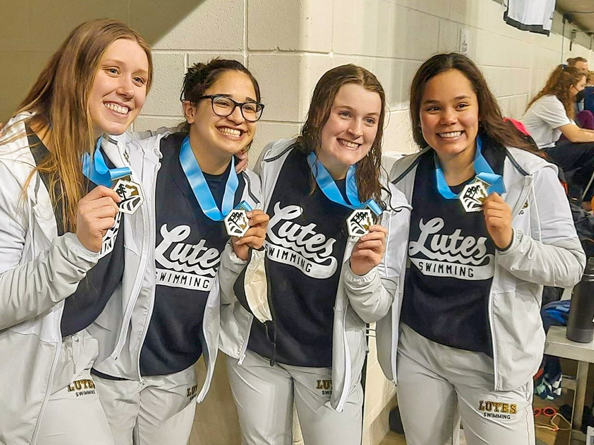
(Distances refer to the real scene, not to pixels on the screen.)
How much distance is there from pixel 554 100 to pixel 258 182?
15.7ft

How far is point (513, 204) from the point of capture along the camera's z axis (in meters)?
1.91

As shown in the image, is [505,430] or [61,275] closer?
[61,275]

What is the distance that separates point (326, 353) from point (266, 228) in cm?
45

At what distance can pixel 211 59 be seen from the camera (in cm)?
237

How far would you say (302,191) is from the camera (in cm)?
195

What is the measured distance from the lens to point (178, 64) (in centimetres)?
243

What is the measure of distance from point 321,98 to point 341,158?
20 centimetres

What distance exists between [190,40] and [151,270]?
41.6 inches

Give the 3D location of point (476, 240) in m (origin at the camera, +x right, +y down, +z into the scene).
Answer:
(0.55, 0.06, 1.92)

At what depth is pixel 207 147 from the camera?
1.84 meters

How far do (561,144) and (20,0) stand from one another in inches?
197

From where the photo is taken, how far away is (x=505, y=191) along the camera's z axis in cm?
192

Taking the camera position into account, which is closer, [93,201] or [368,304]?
[93,201]

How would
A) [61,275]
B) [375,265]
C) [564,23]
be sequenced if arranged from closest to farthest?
[61,275] < [375,265] < [564,23]

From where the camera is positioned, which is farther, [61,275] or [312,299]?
[312,299]

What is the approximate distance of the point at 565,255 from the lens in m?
1.90

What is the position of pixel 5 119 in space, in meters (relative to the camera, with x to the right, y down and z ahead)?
(-1.33, -0.47, 2.75)

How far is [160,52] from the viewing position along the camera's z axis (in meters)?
2.46

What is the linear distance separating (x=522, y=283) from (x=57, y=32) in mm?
2095

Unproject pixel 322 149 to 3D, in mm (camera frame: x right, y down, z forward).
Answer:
(79, -225, 1901)

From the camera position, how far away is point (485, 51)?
16.8ft

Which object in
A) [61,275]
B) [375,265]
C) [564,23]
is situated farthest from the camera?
[564,23]
